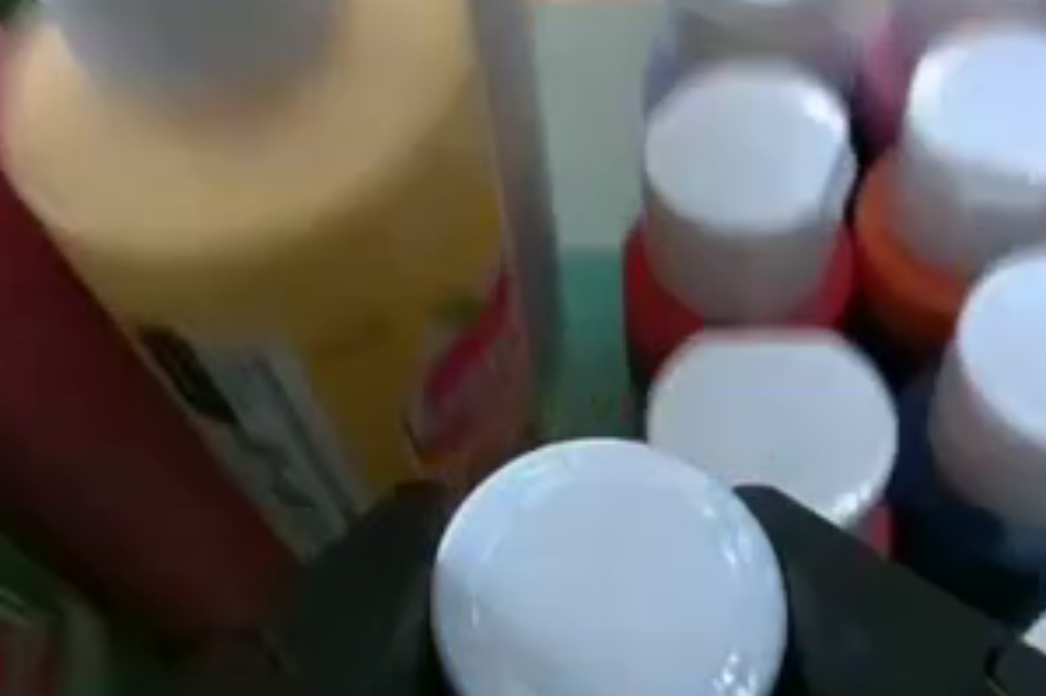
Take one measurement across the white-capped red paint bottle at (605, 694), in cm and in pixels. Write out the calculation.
True size ≈ 2.3 cm
Edges: (453, 694), (767, 694)
Size in pixels = 767 - 453 = 314 px
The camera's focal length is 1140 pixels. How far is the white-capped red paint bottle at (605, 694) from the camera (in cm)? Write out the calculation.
Depth = focal length × true size / size in pixels = 1140 × 2.3 / 314 = 8.4 cm
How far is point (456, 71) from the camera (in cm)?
11.4
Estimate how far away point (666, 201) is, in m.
0.142
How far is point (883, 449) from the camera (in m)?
0.123
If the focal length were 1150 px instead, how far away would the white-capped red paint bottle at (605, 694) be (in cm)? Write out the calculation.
Depth = focal length × true size / size in pixels = 1150 × 2.3 / 314 = 8.4 cm
